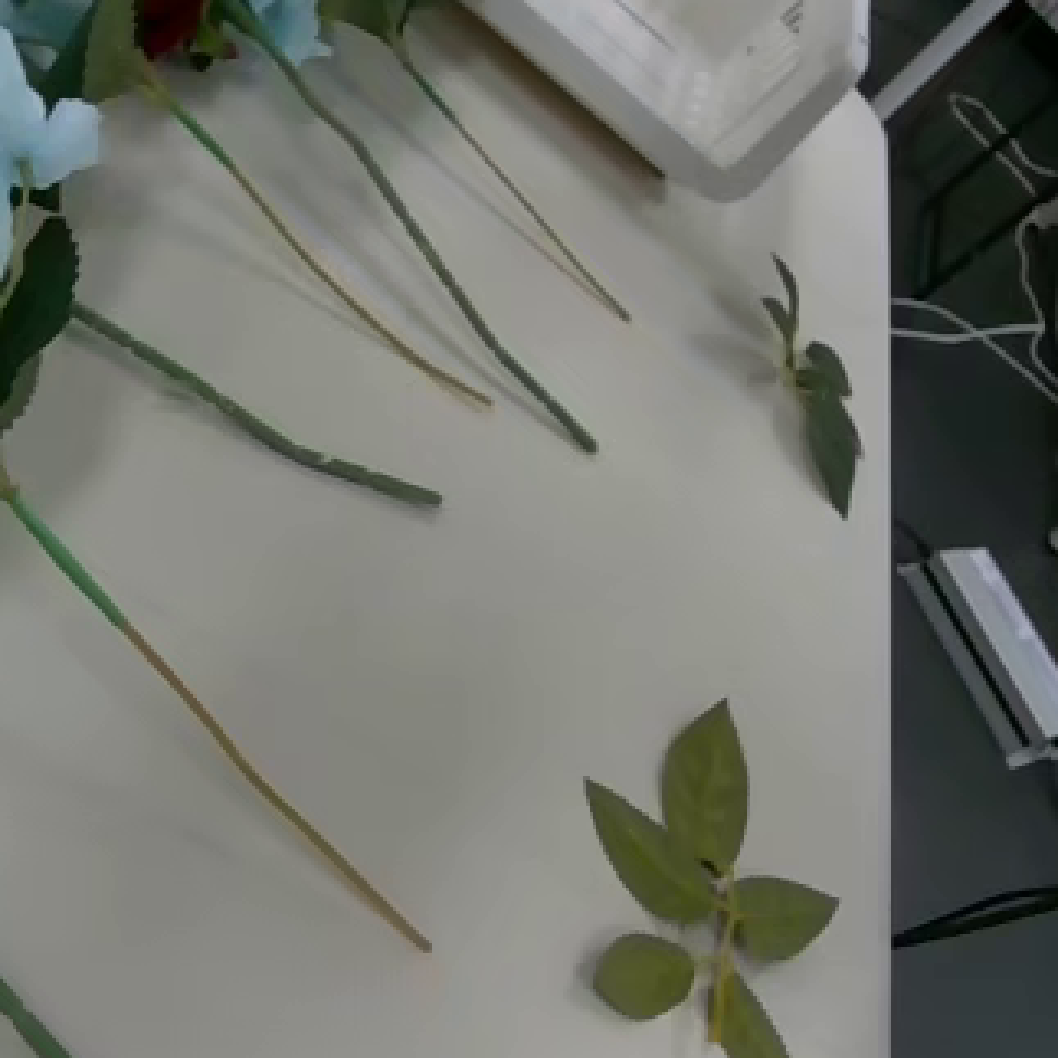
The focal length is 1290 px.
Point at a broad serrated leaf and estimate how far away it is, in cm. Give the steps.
Pixel: (643, 856)
Opposite edges: (587, 800), (705, 918)
Span in pixels = sqrt((705 - 587)^2 + (918 - 800)^2) = 167 px
Physical span: about 6.0 cm
Distance from the camera = focal length * physical span / span in pixels = 1290 * 6.0 / 167 = 46.3 cm
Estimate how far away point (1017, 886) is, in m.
2.03
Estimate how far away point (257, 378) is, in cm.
47.6
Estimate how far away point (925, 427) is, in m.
2.67
